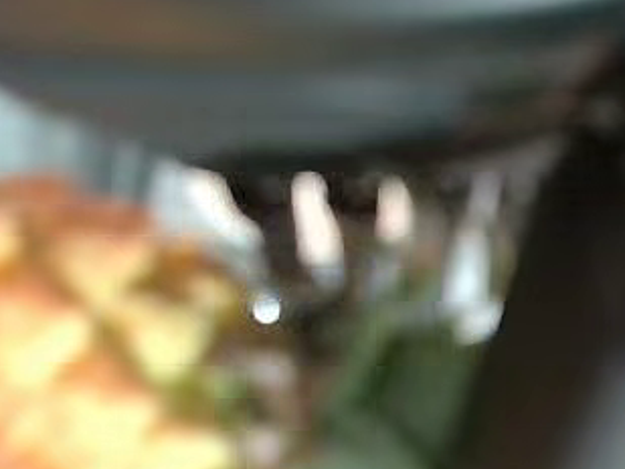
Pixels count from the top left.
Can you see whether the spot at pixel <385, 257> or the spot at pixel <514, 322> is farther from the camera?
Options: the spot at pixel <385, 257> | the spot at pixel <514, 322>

the spot at pixel <385, 257>

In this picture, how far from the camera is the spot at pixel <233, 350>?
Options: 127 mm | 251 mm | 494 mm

127 mm

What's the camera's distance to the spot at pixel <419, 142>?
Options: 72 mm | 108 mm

72 mm

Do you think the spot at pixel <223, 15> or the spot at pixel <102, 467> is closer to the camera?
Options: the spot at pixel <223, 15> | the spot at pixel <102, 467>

the spot at pixel <223, 15>

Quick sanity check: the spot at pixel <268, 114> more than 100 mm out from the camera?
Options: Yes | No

No

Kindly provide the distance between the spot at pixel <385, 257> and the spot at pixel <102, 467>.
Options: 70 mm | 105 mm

70 mm

